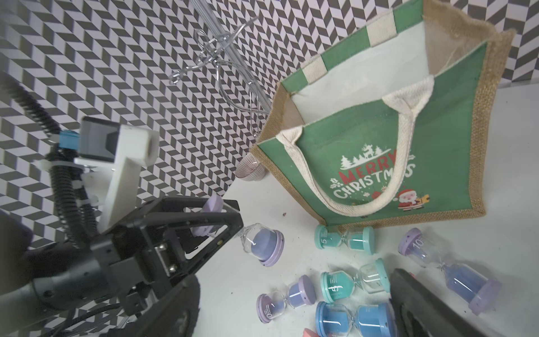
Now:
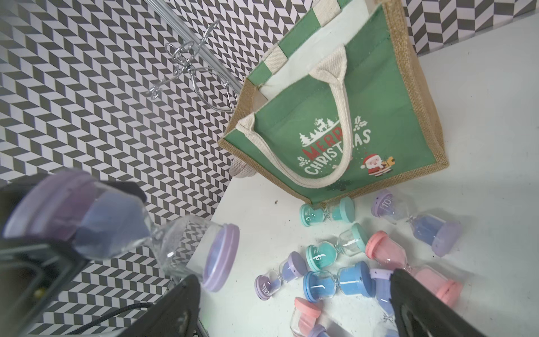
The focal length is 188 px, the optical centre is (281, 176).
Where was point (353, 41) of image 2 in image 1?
[442, 75]
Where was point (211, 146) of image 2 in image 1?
[219, 141]
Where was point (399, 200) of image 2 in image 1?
[429, 242]
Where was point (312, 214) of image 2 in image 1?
[329, 237]
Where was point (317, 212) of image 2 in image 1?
[332, 235]
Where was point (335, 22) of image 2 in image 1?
[386, 45]
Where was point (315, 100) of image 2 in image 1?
[372, 125]
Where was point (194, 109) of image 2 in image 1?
[208, 100]
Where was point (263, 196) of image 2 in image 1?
[270, 205]
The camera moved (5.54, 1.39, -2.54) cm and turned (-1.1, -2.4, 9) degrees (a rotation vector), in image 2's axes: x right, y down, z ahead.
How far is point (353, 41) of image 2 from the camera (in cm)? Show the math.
In image 1: (442, 75)
Lens distortion: small, but non-square pixels can throw off triangulation
Depth ~ 16.6 cm
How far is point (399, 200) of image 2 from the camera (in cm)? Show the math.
In image 1: (429, 242)
Lens distortion: small
With the camera's turn undone = (429, 242) rotated by (1.1, 2.4, -9) degrees = (450, 215)
Disparity in x = 450 - 399 = 51 px
Pixels from centre = 450 - 281 = 169 px
Depth = (focal length * move right - pixels from centre * move ahead) / disparity = (188 * 5.54 - 169 * (-2.54)) / 51 = (1041.52 - (-429.26)) / 51 = 1470.78 / 51 = 28.8 cm
